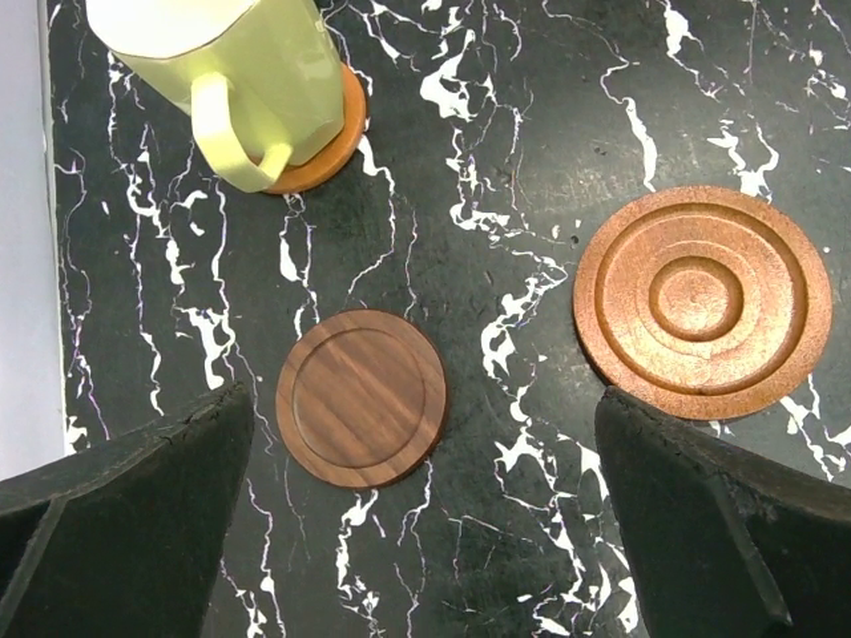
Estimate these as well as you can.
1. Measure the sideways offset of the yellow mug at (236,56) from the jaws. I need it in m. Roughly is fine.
left 0.07 metres
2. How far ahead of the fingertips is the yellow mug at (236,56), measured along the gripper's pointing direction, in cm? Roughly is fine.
14 centimetres
